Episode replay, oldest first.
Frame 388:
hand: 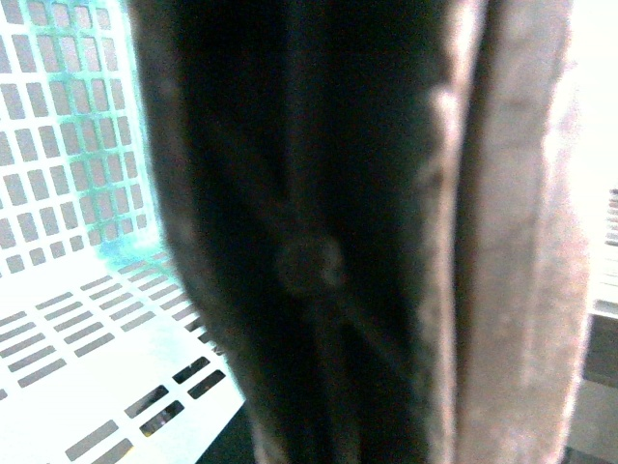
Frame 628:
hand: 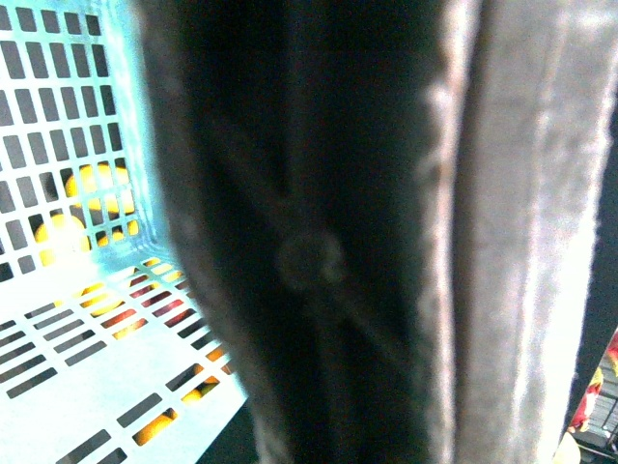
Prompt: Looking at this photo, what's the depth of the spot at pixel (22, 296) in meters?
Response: Seen from the camera, the spot at pixel (22, 296) lies at a depth of 0.269 meters.

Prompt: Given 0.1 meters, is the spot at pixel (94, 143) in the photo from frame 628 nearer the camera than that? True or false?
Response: false

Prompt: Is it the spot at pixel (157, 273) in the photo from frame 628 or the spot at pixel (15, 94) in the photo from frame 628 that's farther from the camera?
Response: Between the spot at pixel (157, 273) in the photo from frame 628 and the spot at pixel (15, 94) in the photo from frame 628, the one lying at greater depth is the spot at pixel (157, 273) in the photo from frame 628.

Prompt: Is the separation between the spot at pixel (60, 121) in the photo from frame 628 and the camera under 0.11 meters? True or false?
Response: false

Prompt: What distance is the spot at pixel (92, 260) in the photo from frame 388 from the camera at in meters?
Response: Relative to the camera, the spot at pixel (92, 260) in the photo from frame 388 sits at a depth of 0.285 meters.

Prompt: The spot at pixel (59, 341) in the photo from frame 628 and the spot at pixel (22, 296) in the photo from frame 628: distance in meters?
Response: Measured in 3D, the distance from the spot at pixel (59, 341) in the photo from frame 628 to the spot at pixel (22, 296) in the photo from frame 628 is 0.054 meters.

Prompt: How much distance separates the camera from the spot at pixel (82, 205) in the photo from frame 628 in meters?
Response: Looking through the camera, the spot at pixel (82, 205) in the photo from frame 628 is about 0.286 meters away.

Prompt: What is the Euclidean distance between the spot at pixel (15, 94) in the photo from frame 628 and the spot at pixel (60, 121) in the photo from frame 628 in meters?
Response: Straight-line distance, the spot at pixel (15, 94) in the photo from frame 628 to the spot at pixel (60, 121) in the photo from frame 628: 0.029 meters.

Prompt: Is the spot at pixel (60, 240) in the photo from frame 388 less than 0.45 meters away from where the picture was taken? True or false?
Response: true

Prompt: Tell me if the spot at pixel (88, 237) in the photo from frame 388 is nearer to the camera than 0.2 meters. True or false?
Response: false

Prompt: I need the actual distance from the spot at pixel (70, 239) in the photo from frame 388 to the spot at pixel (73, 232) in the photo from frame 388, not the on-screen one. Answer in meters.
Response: Straight-line distance, the spot at pixel (70, 239) in the photo from frame 388 to the spot at pixel (73, 232) in the photo from frame 388: 0.005 meters.

